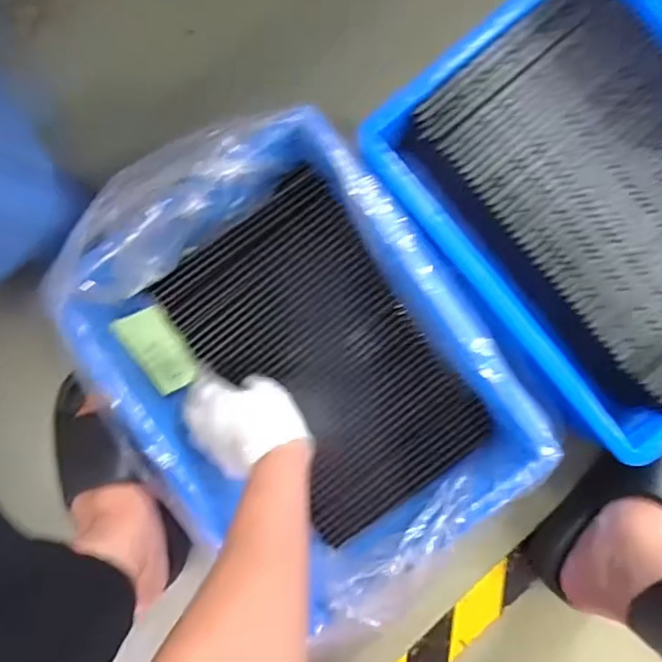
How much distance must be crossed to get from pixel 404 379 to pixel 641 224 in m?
0.28

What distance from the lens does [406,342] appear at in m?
0.60

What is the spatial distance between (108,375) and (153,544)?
16.8 centimetres

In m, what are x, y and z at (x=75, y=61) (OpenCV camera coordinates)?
(-0.290, -0.306, 0.625)

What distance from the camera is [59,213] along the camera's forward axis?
0.57 metres

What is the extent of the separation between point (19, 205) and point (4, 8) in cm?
24.3

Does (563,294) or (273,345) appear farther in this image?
(273,345)

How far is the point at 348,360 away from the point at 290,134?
0.791 feet

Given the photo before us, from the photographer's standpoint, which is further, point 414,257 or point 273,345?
point 273,345

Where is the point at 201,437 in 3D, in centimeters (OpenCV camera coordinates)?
(-11.8, 9.7, 50.5)

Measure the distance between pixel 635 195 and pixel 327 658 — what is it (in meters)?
0.58

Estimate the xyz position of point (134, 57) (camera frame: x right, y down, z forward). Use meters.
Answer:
(-0.227, -0.316, 0.637)

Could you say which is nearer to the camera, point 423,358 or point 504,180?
point 504,180

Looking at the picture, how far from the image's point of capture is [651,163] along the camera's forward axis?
0.53 m

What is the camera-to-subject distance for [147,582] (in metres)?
0.51

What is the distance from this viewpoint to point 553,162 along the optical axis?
0.53 m

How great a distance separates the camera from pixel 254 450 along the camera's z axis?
1.560ft

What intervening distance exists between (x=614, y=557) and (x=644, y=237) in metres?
0.29

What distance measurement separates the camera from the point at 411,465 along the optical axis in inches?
23.49

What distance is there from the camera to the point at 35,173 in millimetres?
537

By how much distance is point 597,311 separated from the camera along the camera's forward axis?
531 millimetres
